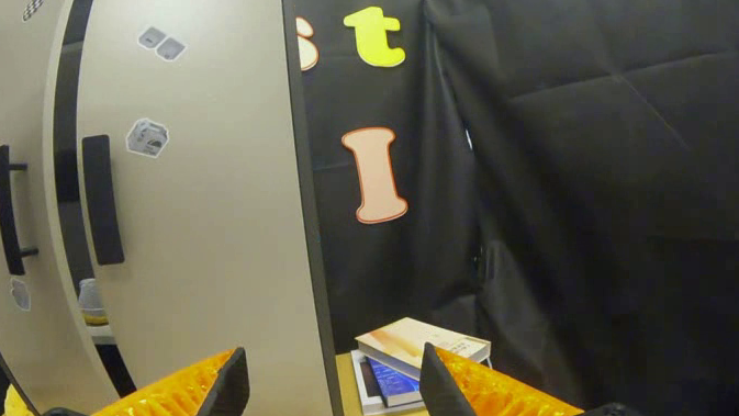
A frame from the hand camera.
Query: Range to the point at 570,62?
Result: 68.9 centimeters
Query: The point at 150,124 closer than the point at 494,330? Return a boolean.
Result: True
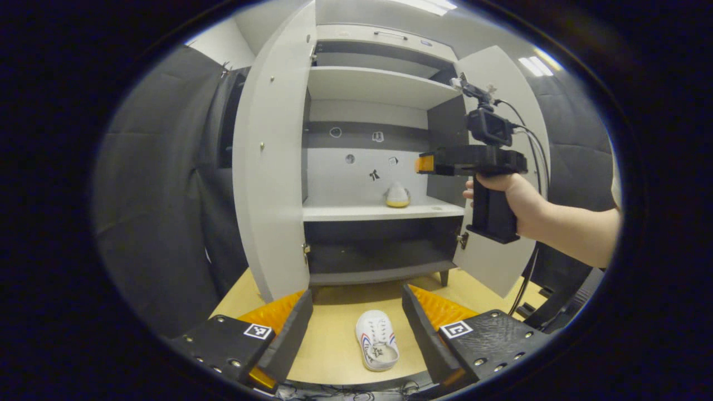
Query: Range to the point at 245,116?
Result: 11.8 centimeters
Query: The point at 336,162 closer than the point at 341,316? Return a boolean.
Result: False
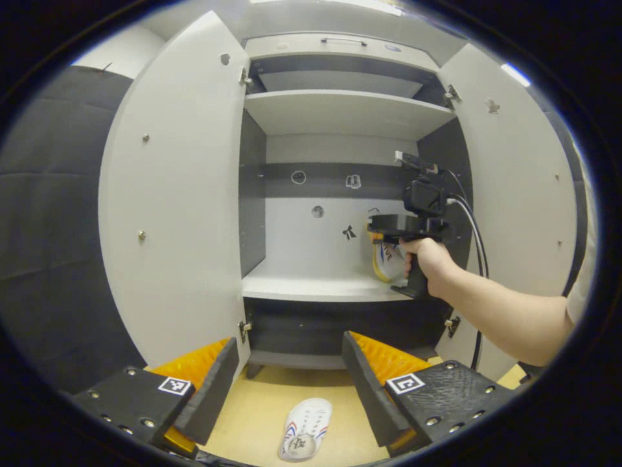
Query: Range to the point at 223,333?
Result: 27.9 centimeters
Query: The point at 254,265 closer than the point at 192,285? Return a boolean.
Result: False
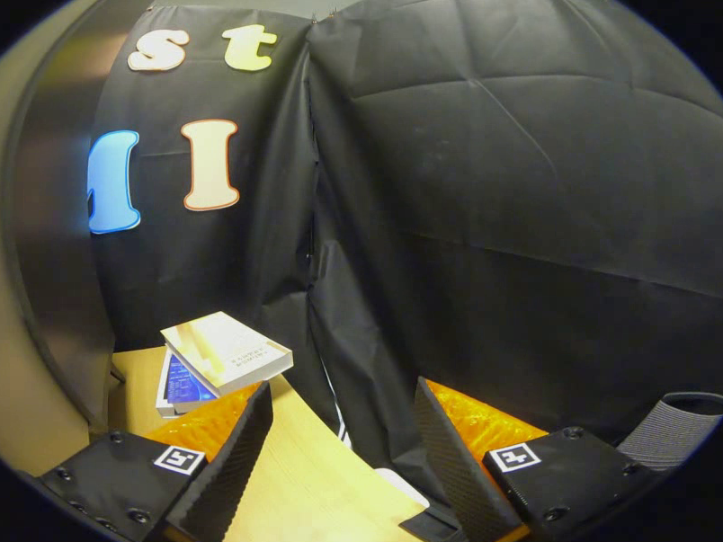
Query: Range to the point at 240,345?
Result: 52.5 centimeters
Query: The point at 364,148 closer than the point at 249,250? Return a boolean.
Result: True
